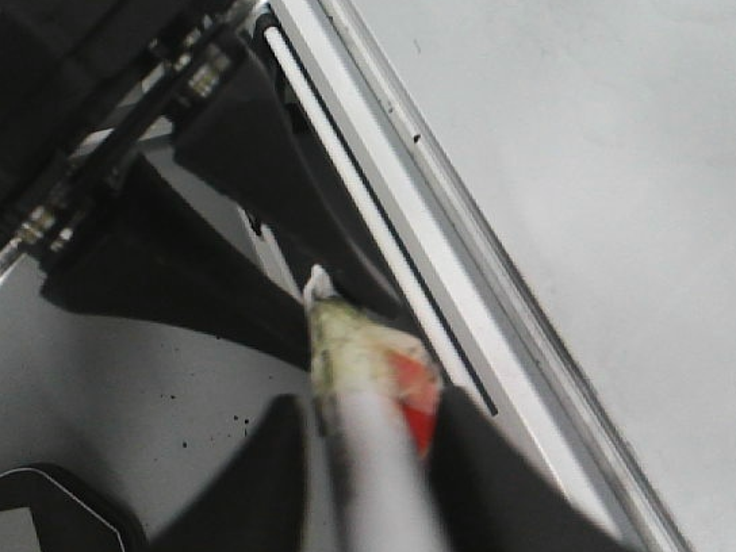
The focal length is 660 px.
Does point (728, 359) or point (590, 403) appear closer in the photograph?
point (728, 359)

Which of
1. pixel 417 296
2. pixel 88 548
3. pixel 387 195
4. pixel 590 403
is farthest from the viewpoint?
pixel 88 548

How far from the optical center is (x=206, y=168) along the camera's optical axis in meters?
0.126

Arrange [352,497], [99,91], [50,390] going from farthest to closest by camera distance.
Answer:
[50,390] → [99,91] → [352,497]

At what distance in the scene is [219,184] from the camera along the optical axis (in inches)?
5.08

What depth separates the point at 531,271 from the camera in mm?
251

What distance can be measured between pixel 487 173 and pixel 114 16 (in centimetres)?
17.2

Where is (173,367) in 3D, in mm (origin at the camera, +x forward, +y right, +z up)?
(1108, -322, -151)

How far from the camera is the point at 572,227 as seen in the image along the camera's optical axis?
219mm

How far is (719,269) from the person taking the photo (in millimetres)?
171

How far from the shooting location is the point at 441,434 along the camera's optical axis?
0.100 meters

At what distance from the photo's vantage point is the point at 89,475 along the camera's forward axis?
99.3 centimetres

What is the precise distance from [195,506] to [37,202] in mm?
68

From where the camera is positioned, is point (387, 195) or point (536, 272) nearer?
point (536, 272)

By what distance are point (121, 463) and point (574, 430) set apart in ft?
2.963

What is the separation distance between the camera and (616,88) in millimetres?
181

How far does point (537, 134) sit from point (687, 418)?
100mm

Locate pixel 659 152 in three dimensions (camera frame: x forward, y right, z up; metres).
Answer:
(0.175, 0.077, 0.033)

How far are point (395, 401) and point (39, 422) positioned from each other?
105.8 cm

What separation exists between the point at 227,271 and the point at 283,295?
0.056 ft

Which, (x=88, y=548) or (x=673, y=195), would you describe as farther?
(x=88, y=548)

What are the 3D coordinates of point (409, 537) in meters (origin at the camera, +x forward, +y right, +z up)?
(0.075, 0.005, -0.029)

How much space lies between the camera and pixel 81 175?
0.120m
